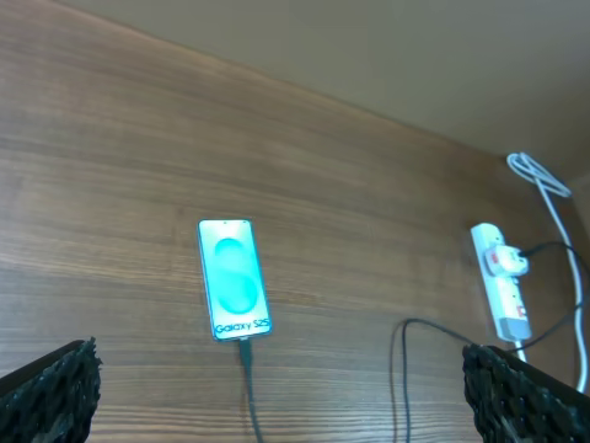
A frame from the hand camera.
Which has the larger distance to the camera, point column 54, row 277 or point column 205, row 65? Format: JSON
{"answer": "point column 205, row 65"}
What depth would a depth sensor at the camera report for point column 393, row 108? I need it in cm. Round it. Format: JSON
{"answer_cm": 75}
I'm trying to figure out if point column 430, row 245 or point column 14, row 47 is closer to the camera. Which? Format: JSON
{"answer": "point column 14, row 47"}
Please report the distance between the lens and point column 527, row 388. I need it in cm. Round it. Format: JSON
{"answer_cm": 8}
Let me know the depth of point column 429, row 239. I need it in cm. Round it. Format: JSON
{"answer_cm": 66}
